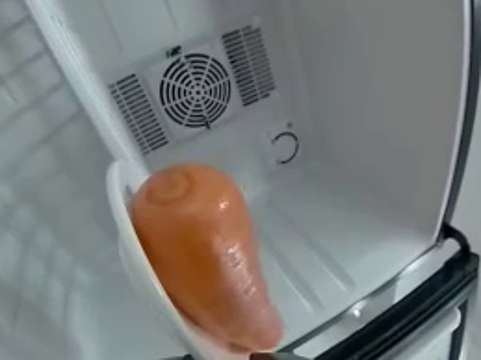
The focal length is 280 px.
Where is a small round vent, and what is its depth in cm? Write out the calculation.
Location: (195, 88)
Edge pixels: (195, 54), (195, 127)
Apparent size = 127 - 54 = 73 px
Actual size ≈ 8.0 cm
Depth = focal length * actual size / apparent size = 280 * 8.0 / 73 = 30.7 cm
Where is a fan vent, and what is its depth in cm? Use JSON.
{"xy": [244, 43], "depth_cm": 28.4}
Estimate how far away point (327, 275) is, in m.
0.276
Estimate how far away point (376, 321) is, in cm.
23.9
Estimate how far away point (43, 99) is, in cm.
24.3
